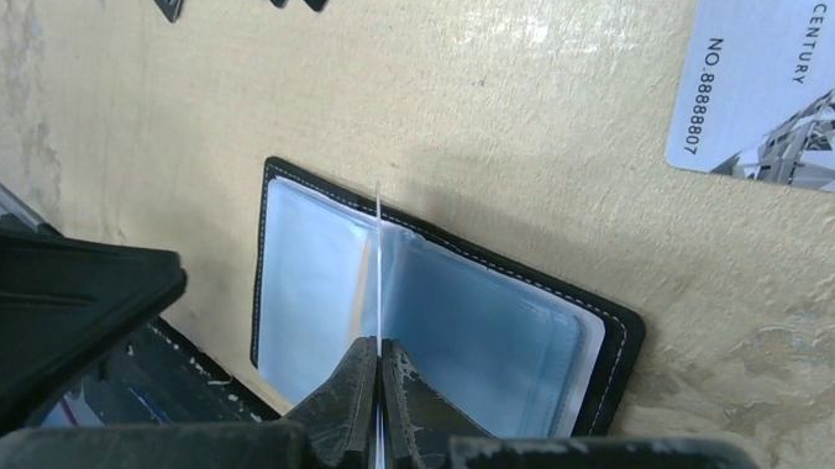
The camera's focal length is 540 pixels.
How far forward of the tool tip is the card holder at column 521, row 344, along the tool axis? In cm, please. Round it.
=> 1
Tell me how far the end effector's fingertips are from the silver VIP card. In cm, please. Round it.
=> 11
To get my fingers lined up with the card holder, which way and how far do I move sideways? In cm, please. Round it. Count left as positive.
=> -4
